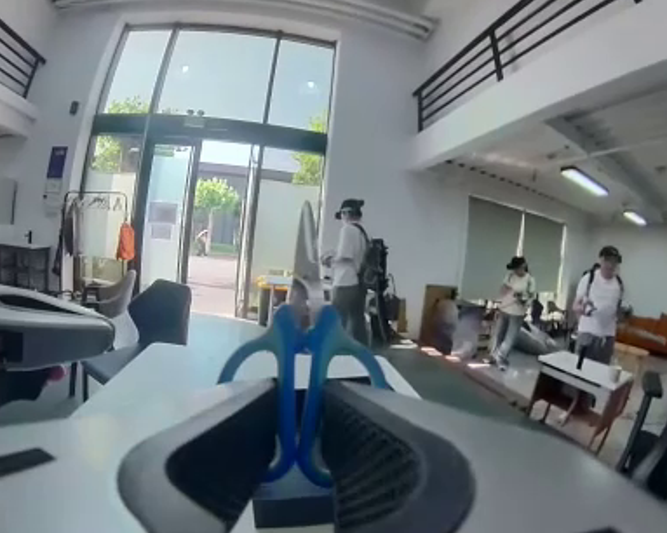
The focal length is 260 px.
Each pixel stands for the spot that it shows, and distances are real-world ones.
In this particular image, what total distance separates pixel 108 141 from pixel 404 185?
175.93 inches

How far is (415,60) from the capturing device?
3.604m

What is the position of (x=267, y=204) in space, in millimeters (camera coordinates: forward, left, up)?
(3598, 936, 881)

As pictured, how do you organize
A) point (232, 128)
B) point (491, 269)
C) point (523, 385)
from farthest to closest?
point (491, 269) > point (232, 128) > point (523, 385)

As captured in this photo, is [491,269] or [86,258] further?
[491,269]

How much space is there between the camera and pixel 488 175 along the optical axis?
13.403 ft

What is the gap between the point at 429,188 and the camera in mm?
3855

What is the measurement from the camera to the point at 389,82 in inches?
139.71

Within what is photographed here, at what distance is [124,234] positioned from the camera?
2.679 m

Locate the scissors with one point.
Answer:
(300, 387)

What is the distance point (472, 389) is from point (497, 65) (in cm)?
333.2

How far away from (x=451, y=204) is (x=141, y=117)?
4898 mm

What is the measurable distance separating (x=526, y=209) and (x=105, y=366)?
610.0 centimetres

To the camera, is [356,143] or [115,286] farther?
[356,143]

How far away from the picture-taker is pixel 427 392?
2.234m

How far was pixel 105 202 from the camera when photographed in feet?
9.239

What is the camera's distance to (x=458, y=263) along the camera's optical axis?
13.515 feet

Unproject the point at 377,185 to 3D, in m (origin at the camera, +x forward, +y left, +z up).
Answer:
(3.643, -0.632, 1.146)
